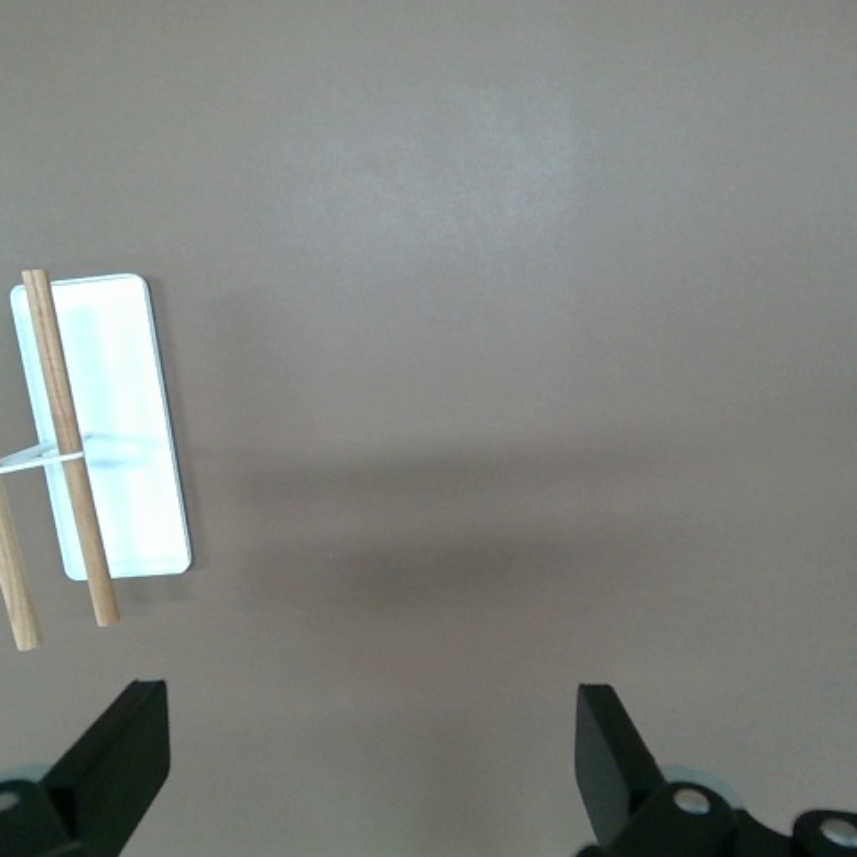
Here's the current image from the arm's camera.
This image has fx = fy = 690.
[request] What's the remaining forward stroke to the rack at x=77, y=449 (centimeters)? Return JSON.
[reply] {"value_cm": 28.8}
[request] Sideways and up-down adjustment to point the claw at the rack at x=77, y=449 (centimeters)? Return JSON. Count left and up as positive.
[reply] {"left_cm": 21.3, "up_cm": 2.9}
